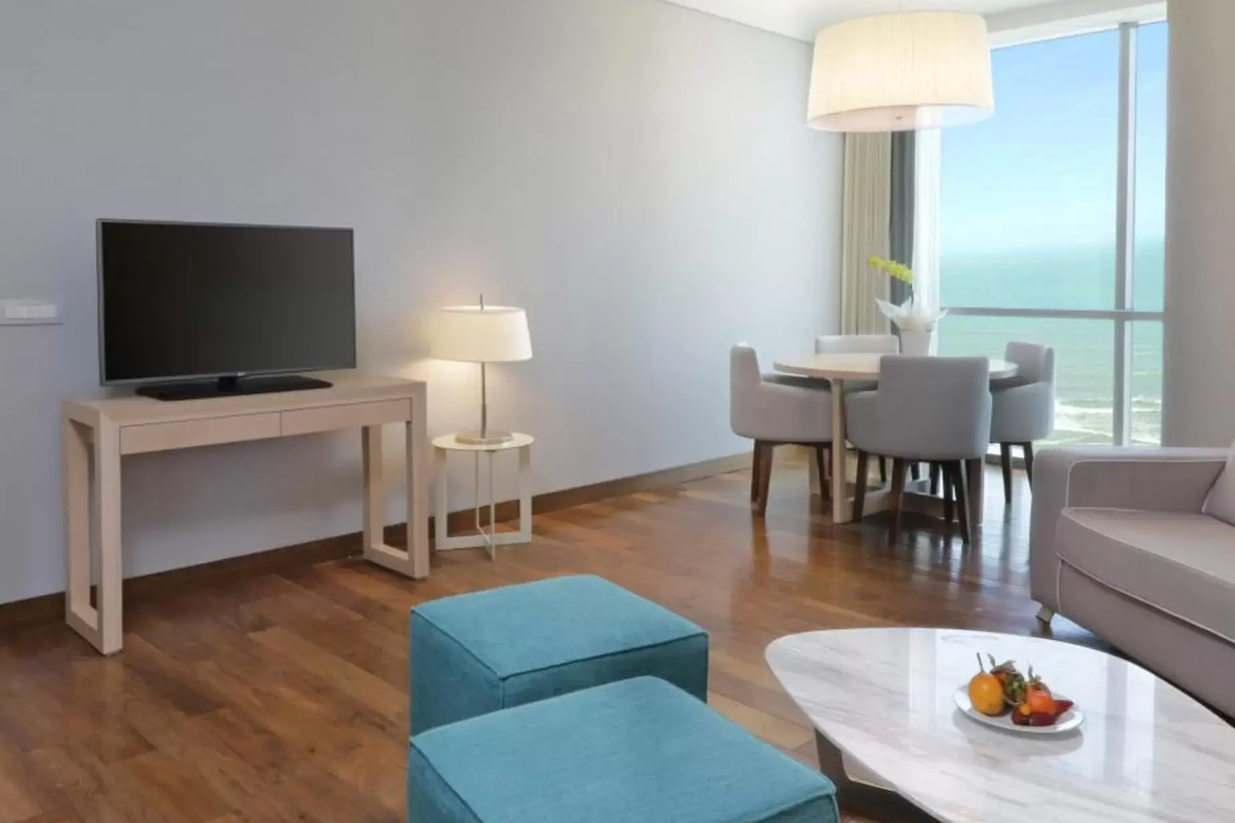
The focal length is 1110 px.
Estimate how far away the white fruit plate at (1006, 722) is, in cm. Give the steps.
Edges: (954, 704), (1083, 722)
Actual size: about 22.6 cm
Size in the image = sqrt((1083 - 954)^2 + (722 - 704)^2) = 130 px
Depth = focal length * actual size / size in the image = 1110 * 22.6 / 130 = 193.0 cm
